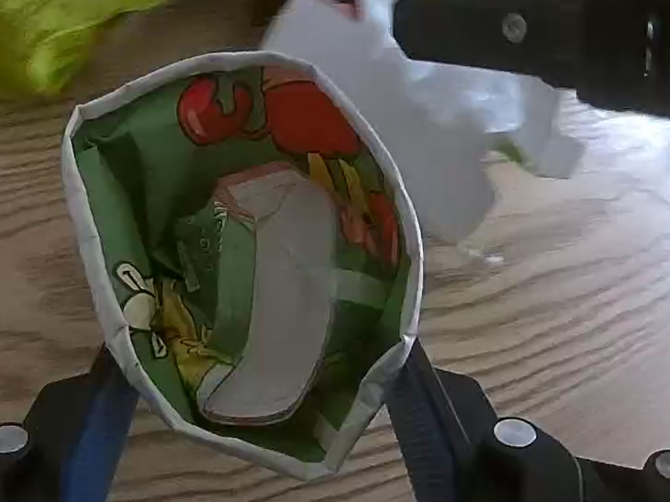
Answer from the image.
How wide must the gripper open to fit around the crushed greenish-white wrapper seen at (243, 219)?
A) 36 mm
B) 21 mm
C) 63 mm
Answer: C) 63 mm
